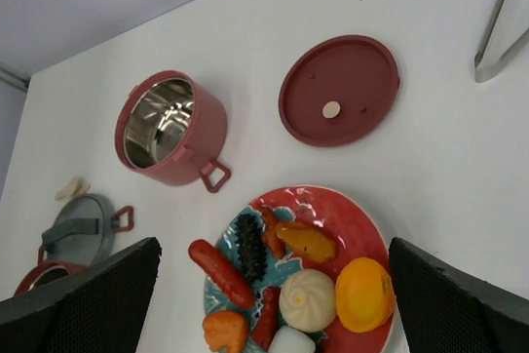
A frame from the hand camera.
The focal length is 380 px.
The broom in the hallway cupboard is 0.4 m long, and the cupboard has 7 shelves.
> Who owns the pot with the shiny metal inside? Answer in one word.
Unknown
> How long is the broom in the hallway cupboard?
0.4 m
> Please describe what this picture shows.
A white table seen from above holds a colourful plate of toy-like food, red pots, a grey lid and a dark red disc, with two dark gripper fingers at the bottom edge.
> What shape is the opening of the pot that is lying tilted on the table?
Round
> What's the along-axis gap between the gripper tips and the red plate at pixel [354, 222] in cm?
13.6
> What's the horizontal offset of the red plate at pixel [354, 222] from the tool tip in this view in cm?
7.6 to the right
